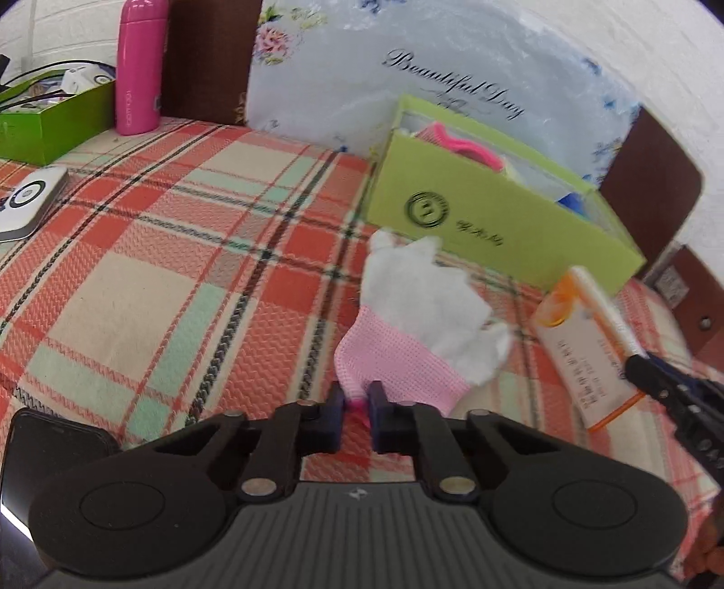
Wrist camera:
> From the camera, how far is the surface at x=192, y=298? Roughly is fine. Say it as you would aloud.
nineteen centimetres
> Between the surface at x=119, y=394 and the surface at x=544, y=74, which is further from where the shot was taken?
the surface at x=544, y=74
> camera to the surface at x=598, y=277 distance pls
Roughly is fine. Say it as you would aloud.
twenty-seven centimetres
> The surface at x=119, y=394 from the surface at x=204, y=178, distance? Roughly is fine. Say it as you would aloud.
twenty-one centimetres
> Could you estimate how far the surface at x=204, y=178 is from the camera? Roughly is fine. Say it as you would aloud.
twenty-seven centimetres
